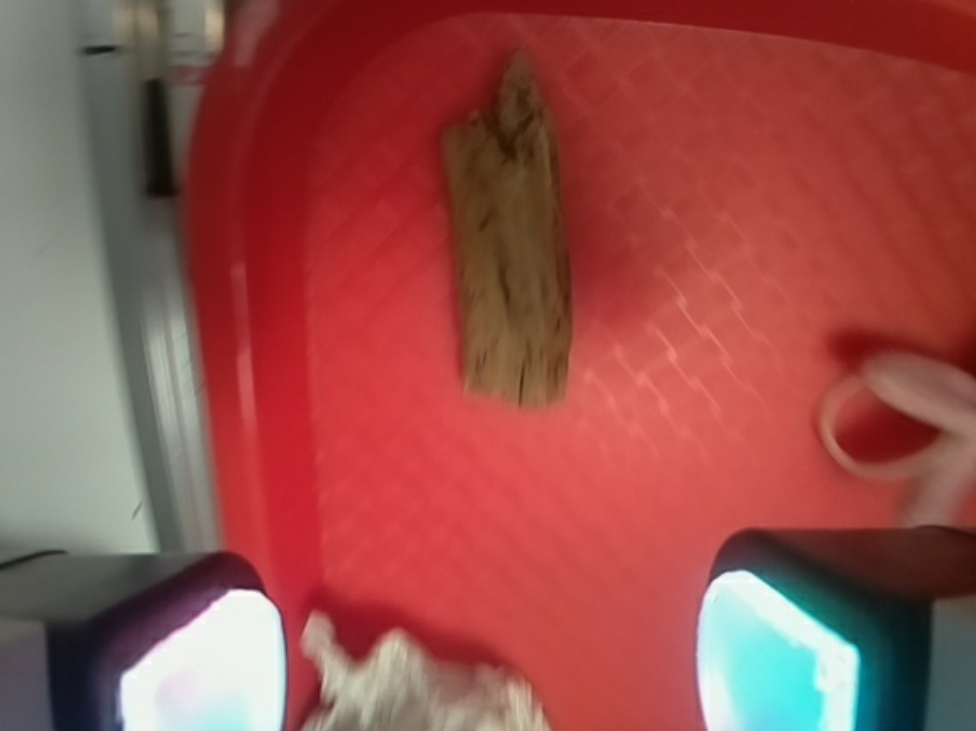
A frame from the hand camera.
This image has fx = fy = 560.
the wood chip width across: 2.3 cm
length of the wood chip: 6.5 cm
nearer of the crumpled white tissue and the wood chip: the wood chip
